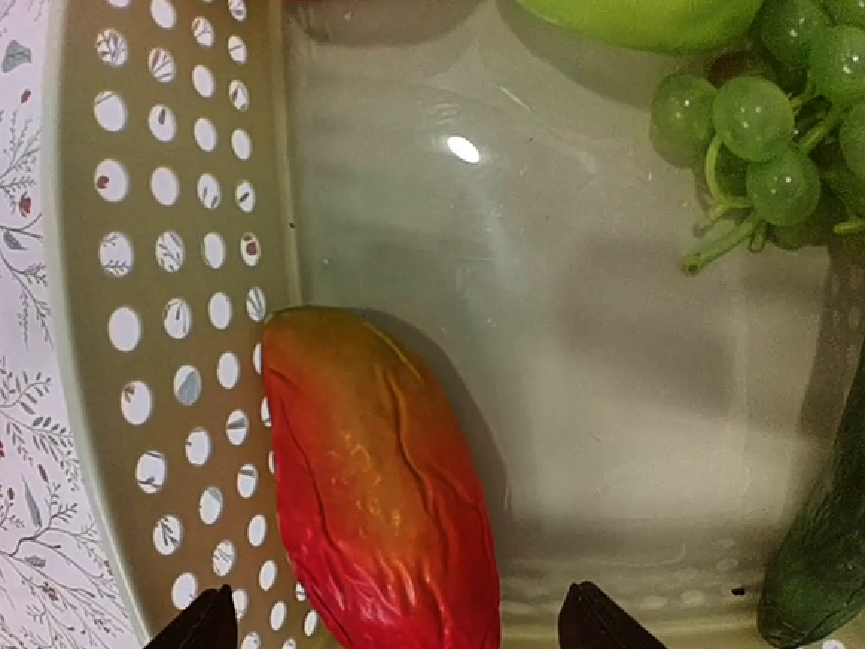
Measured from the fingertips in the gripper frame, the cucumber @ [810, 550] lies 105 millimeters to the right, 3 millimeters up and 1 millimeter back.
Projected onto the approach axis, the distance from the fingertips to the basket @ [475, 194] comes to 76 millimeters.
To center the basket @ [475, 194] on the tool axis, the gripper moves 22 millimeters to the right and 70 millimeters up.
